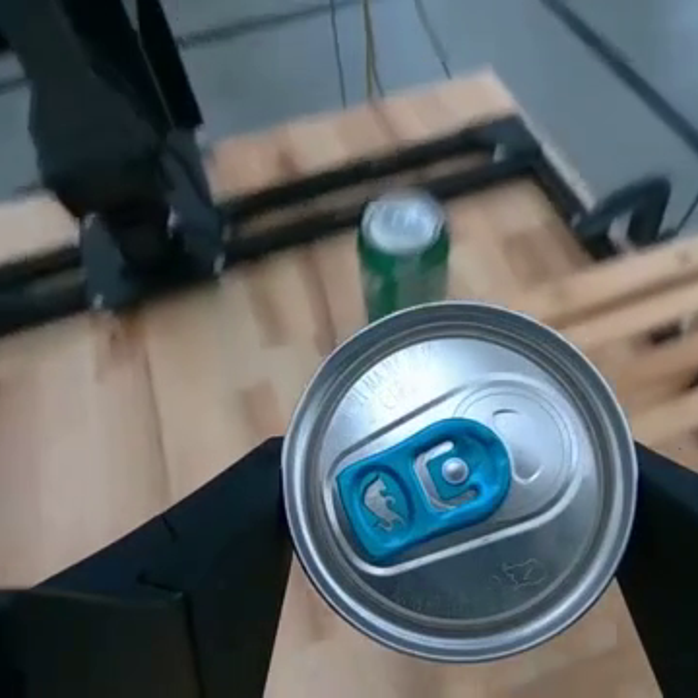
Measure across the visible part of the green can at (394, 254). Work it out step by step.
True size ≈ 6.2 cm
Edge pixels: (358, 259), (449, 248)
Size in the image = √((449 - 358)² + (259 - 248)²) = 92 px
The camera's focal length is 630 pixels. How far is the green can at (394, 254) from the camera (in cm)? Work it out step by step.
Distance from the camera = focal length · true size / size in the image = 630 · 6.2 / 92 = 42.5 cm
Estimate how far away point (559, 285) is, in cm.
32.8
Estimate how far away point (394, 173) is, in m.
0.628
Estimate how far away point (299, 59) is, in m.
2.251
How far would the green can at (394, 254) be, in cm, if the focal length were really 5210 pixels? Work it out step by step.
Distance from the camera = focal length · true size / size in the image = 5210 · 6.2 / 92 = 351.1 cm
